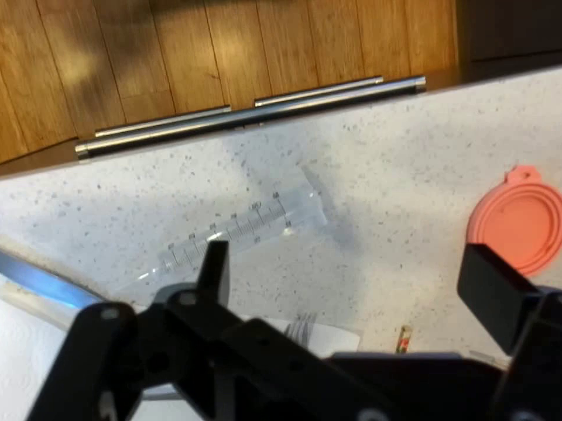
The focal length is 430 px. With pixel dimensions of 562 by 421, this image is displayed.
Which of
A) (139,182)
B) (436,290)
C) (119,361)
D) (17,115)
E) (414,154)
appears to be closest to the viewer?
(119,361)

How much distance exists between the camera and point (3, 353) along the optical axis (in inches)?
12.94

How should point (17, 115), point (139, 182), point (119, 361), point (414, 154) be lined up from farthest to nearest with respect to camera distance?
point (17, 115), point (414, 154), point (139, 182), point (119, 361)

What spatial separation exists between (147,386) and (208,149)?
9.34 inches

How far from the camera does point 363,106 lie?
344 mm

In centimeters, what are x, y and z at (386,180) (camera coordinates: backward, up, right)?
(-35.6, 2.4, 8.6)

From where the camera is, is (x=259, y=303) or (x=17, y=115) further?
(x=17, y=115)

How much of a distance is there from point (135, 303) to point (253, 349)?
28.8 centimetres

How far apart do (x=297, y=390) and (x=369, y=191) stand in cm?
29.0

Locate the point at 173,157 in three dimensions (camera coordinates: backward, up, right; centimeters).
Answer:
(-32.7, 4.1, -8.3)

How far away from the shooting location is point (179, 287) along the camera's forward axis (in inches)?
13.60

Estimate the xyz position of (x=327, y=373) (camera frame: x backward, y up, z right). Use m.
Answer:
(-0.081, -0.030, 0.009)

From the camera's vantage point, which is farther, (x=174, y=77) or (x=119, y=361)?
(x=174, y=77)

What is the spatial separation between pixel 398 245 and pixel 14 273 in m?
0.308

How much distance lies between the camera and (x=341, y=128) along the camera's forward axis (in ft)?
1.124

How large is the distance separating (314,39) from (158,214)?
43.59 inches

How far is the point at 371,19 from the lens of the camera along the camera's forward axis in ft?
4.280

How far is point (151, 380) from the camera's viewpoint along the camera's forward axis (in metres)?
0.112

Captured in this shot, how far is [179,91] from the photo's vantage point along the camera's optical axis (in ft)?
4.201

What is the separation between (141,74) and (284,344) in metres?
1.308

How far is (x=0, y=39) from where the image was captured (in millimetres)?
1179

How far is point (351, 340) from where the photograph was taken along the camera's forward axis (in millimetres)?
382

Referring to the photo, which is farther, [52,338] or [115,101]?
[115,101]
